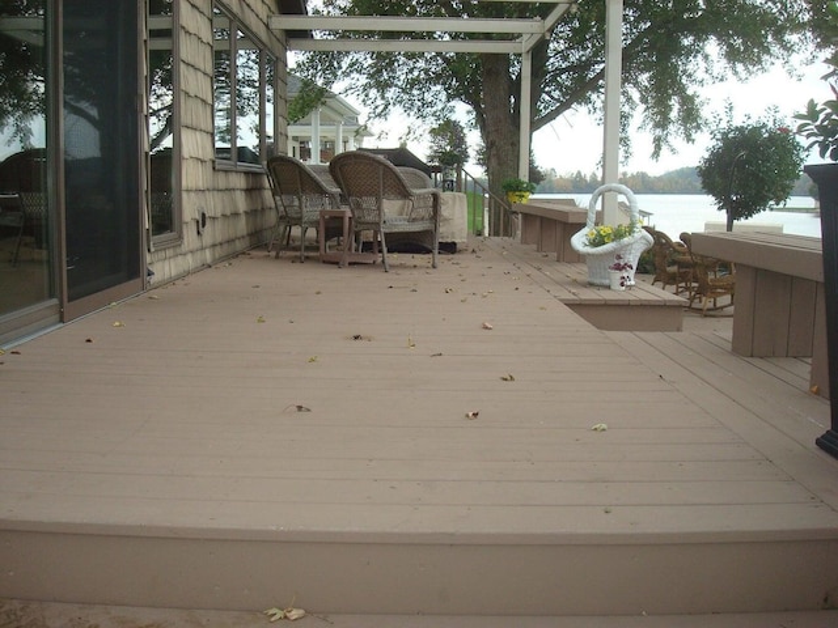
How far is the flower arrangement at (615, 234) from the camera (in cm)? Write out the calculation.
Edges: (586, 238), (636, 230)
True span: about 34.3 cm
Span in pixels = sqrt((636 - 586)^2 + (238 - 230)^2) = 51 px
Focal length: about 920 px
Depth = focal length * true span / span in pixels = 920 * 34.3 / 51 = 618.7 cm
